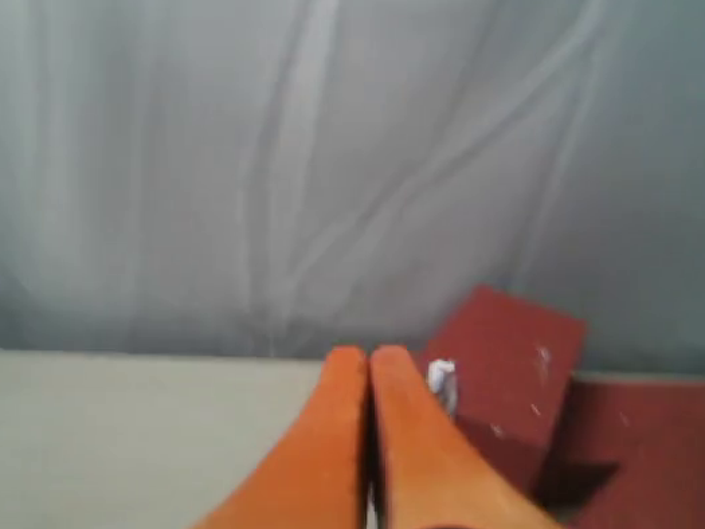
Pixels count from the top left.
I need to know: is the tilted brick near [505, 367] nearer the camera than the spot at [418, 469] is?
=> No.
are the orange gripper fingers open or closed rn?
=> closed, or nearly so
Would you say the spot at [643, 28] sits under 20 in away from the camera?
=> No.
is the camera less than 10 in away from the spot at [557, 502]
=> No.
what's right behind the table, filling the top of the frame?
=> a grey curtain or sheet
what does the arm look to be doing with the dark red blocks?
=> maybe picking or stacking them, unclear
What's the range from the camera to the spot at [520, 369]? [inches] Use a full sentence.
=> The spot at [520, 369] is at a depth of 21.7 in.
